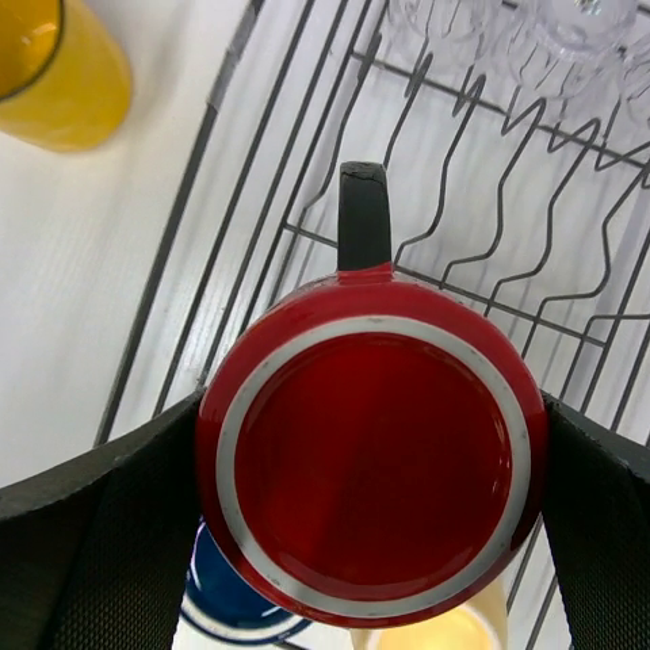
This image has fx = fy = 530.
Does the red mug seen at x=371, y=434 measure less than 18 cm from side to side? yes
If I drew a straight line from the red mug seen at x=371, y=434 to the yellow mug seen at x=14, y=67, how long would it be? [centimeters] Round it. Close to 35 cm.
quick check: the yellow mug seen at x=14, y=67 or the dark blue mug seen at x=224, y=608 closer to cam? The closer one is the dark blue mug.
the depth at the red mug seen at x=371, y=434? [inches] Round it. 5 in.
